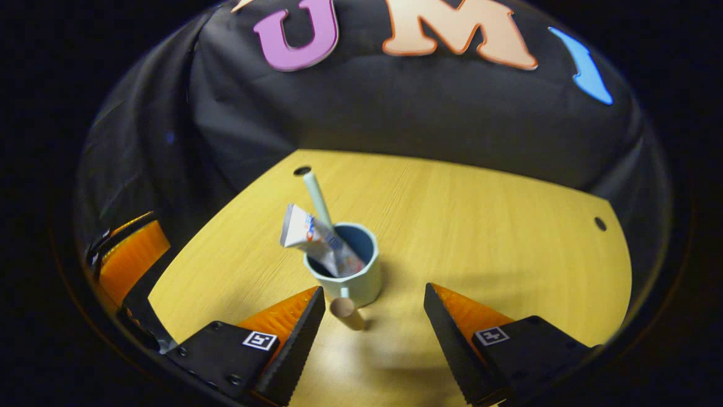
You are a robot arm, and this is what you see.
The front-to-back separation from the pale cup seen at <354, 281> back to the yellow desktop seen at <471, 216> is 7.0 inches.
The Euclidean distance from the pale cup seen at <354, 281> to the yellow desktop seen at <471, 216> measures 12.0 inches.
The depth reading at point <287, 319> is 3.7 inches.
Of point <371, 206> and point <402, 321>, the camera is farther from point <371, 206>.
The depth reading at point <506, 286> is 9.2 inches.
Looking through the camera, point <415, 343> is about 7.8 inches away.
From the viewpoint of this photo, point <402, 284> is 11.0 inches away.
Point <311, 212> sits 17.6 inches from the camera.
